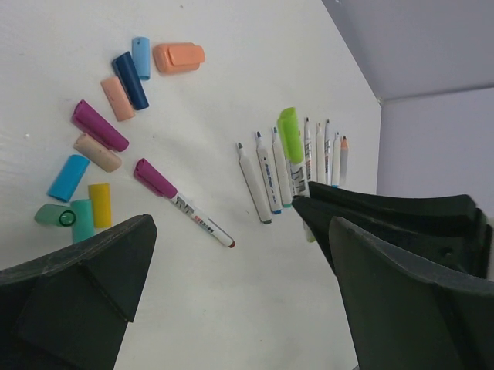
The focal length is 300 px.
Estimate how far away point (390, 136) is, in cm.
91.3
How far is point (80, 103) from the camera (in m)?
0.20
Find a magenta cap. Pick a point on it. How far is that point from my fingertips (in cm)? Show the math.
Where the fingertips would meet: pixel (241, 220), depth ≈ 15.0 cm
Magenta cap: pixel (86, 119), depth ≈ 19.7 cm
Ahead = object depth − fingertip depth = 19.7 − 15.0 = 4.7 cm
Right of the fingertips ≈ -10.3 cm
Down from the fingertips ≈ -6.2 cm
Straight-line distance = √(ahead² + right² + down²) = √(4.7² + (-10.3)² + (-6.2)²) = 12.9 cm
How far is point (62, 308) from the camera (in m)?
0.08
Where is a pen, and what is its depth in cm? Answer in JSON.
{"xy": [147, 173], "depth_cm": 23.5}
